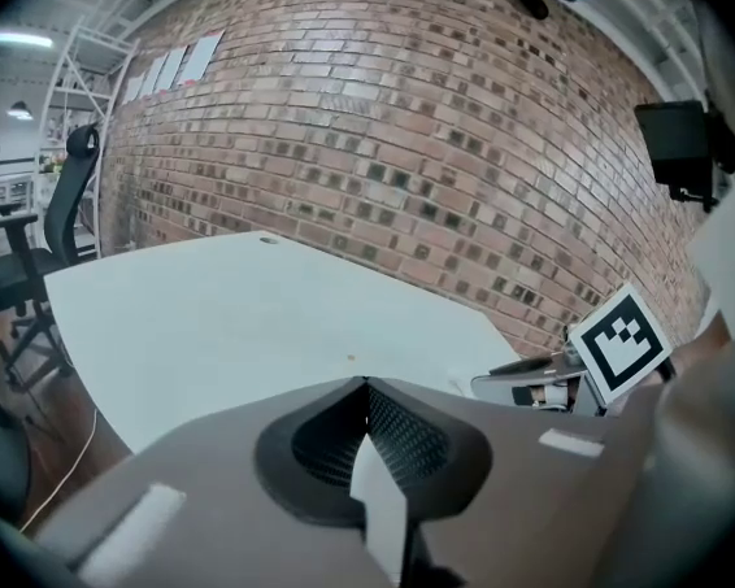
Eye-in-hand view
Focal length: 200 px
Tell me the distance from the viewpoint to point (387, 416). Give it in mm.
87

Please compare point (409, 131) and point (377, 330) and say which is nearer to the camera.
point (377, 330)

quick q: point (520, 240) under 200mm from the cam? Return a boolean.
false

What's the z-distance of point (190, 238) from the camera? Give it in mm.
668

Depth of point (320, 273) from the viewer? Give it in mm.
439

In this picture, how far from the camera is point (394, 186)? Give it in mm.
523

